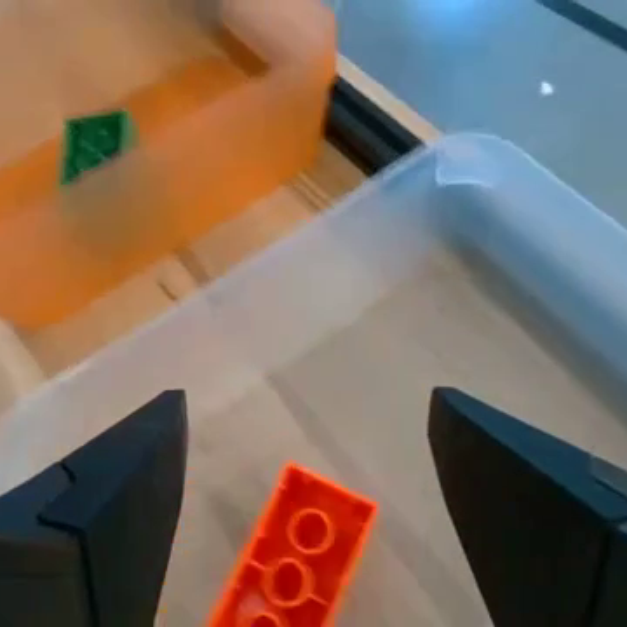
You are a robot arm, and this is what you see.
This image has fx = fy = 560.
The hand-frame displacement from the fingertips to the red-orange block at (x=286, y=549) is 3 millimeters to the left, 71 millimeters down and 39 millimeters forward.
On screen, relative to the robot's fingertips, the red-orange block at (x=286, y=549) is lower.
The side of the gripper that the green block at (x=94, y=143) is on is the left.
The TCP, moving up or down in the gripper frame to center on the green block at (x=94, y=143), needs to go 38 millimeters up.
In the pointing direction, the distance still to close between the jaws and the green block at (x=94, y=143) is 183 millimeters.
